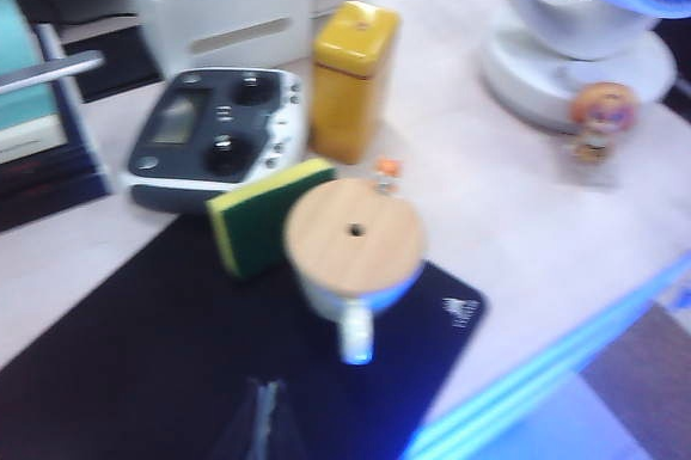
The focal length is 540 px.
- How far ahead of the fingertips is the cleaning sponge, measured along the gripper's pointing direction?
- 0.302 meters
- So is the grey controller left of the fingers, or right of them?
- left
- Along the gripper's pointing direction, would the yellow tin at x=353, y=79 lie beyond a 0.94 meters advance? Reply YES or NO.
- NO
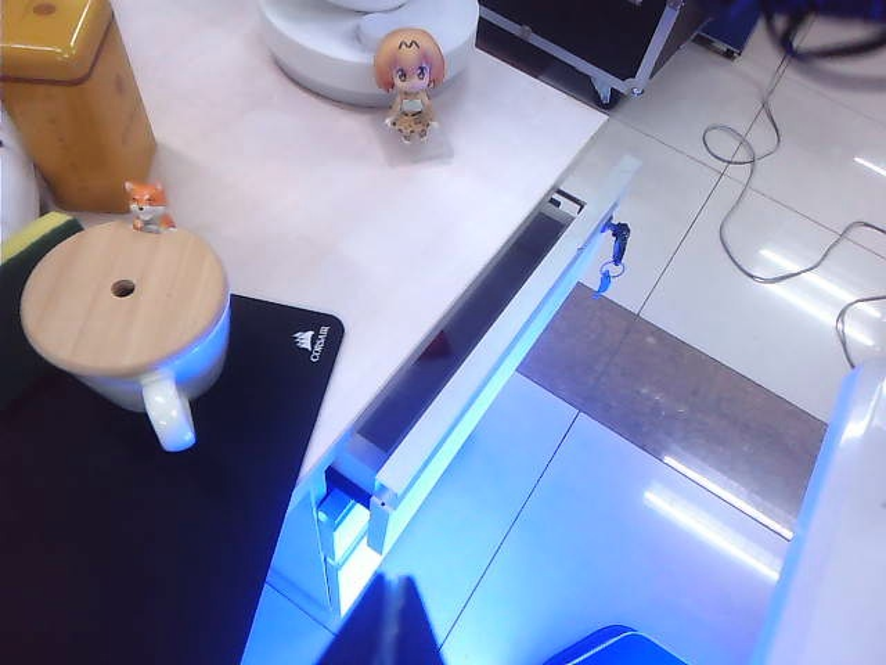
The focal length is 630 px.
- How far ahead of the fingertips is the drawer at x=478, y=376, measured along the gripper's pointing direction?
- 0.310 meters
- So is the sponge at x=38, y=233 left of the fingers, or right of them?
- left
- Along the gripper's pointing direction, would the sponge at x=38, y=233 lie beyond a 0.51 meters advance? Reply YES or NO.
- NO
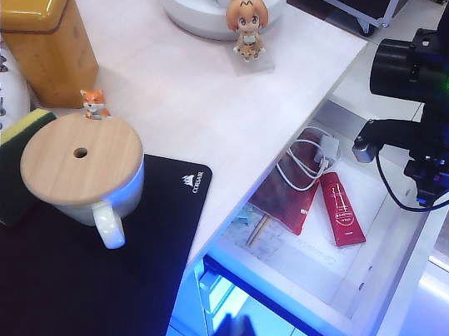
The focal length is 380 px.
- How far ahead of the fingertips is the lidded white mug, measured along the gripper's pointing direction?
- 0.233 meters
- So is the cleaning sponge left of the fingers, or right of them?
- left
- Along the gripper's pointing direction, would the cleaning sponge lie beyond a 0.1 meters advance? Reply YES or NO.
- YES
